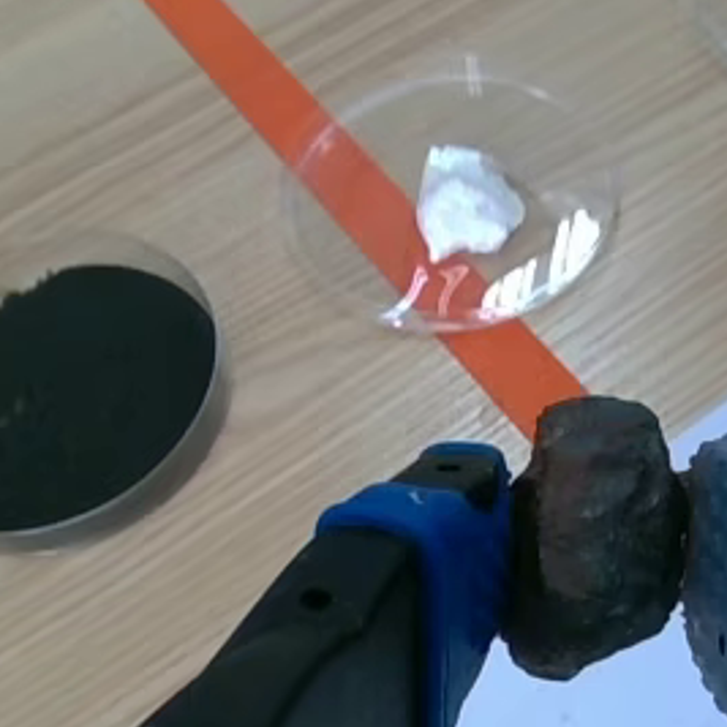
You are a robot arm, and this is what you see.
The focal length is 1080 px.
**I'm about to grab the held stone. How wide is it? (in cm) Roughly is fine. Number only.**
2

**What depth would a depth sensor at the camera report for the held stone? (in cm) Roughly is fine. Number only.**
12

